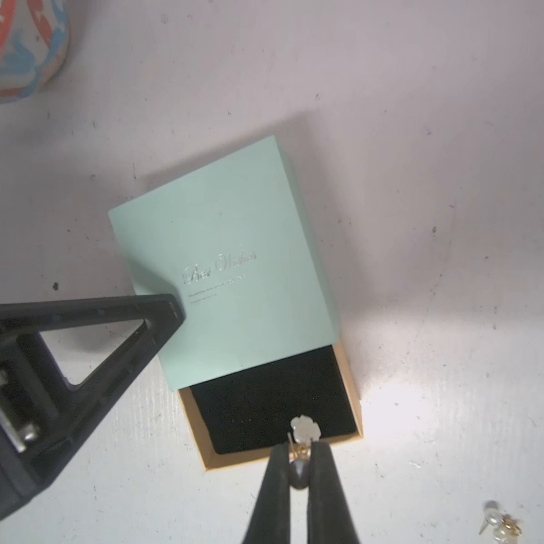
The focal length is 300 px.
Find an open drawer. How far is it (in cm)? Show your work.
Location: (250, 400)
Opposite edges: (193, 436), (355, 388)
Apparent size = sqrt((355 - 193)**2 + (436 - 388)**2) = 169 px
True size ~ 9.5 cm
Distance = focal length * true size / apparent size = 300 * 9.5 / 169 = 16.9 cm
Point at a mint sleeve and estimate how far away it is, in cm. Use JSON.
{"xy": [227, 259], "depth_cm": 14.4}
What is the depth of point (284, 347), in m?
0.142
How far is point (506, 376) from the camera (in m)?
0.154
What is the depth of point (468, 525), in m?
0.165
